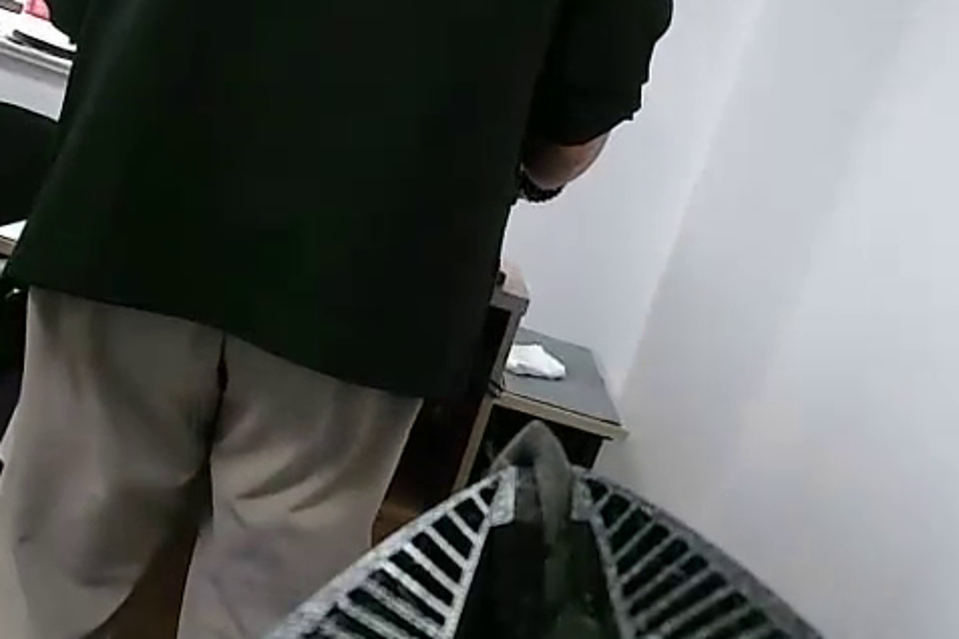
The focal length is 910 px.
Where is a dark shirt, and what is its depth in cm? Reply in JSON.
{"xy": [330, 47], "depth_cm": 67.6}
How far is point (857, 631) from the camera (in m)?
1.132
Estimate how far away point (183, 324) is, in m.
0.735
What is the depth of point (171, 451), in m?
0.784
